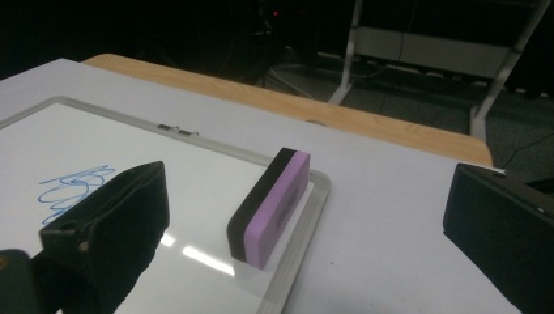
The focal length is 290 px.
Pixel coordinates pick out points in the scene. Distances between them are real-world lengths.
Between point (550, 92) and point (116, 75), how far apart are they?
1892mm

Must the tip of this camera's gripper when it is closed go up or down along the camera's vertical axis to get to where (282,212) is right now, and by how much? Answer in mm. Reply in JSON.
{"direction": "down", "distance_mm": 42}

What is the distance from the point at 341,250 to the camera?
26.2cm

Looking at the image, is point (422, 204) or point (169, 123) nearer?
point (422, 204)

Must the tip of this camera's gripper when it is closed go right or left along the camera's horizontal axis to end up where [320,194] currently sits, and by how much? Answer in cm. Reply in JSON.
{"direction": "right", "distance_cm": 3.8}

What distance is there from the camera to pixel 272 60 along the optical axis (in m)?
1.963

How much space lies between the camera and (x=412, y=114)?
1569mm

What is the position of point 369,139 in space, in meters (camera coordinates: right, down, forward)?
(0.127, -0.024, 0.391)

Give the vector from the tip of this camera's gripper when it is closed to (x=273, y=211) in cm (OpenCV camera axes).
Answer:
(-1.1, 3.6, 10.9)

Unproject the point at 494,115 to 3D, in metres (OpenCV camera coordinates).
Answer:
(1.241, -0.233, 1.603)

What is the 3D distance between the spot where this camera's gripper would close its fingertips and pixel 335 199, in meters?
0.207

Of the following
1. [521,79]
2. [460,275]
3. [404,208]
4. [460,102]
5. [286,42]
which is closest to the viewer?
[460,275]

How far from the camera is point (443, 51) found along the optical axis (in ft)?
4.698

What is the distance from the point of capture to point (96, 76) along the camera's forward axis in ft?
1.731

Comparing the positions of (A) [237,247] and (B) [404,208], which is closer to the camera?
(A) [237,247]

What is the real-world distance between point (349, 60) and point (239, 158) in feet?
4.803

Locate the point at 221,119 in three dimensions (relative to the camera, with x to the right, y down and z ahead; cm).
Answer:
(-8.1, -5.5, 42.1)

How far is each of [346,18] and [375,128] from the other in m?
1.505

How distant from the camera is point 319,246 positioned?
0.265 m

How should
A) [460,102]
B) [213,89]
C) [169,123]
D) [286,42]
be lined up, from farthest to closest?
[286,42] > [460,102] > [213,89] > [169,123]

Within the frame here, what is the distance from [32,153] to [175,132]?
17.0 centimetres

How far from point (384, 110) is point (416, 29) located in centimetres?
43.9

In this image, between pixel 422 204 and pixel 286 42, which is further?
pixel 286 42

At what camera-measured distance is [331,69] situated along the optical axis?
77.66 inches

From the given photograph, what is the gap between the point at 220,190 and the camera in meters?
0.303

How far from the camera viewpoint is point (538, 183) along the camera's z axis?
1.075 metres

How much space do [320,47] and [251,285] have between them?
1879 mm
